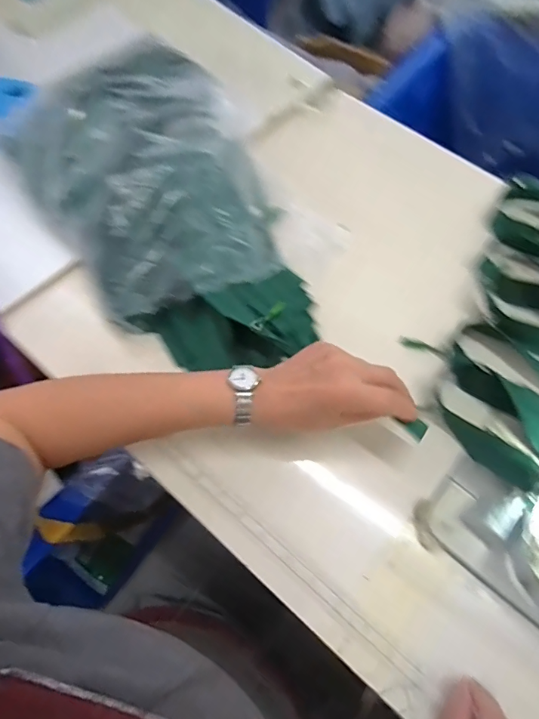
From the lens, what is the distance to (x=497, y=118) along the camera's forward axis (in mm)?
954

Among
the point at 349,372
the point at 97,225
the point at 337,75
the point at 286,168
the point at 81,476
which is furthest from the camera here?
the point at 337,75

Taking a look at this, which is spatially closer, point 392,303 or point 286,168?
point 392,303

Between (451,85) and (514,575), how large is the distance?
0.968 metres

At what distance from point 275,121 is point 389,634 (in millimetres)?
585

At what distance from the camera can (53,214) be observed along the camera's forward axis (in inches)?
18.28

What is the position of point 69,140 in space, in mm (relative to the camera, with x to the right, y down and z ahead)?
(-205, -223, 461)

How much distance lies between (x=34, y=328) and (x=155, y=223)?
0.563 feet

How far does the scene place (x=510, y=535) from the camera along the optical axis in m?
0.365

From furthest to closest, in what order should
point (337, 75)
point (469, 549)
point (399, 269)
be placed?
point (337, 75) → point (399, 269) → point (469, 549)

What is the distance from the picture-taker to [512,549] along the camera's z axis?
1.173 feet

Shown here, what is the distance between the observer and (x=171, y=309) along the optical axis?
436 millimetres

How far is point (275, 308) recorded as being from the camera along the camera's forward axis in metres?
0.441

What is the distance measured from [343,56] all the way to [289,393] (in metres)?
1.037

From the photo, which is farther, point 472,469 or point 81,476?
point 81,476

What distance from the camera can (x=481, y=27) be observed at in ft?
2.799

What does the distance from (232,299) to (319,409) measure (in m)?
0.155

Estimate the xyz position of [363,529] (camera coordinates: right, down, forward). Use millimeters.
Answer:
(80, 146, 370)

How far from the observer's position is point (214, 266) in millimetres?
442

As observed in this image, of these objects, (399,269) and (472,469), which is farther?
(399,269)

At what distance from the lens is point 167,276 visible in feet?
1.424

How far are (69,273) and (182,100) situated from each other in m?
0.246

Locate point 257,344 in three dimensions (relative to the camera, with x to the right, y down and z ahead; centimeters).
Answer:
(-1.2, -1.4, 43.1)
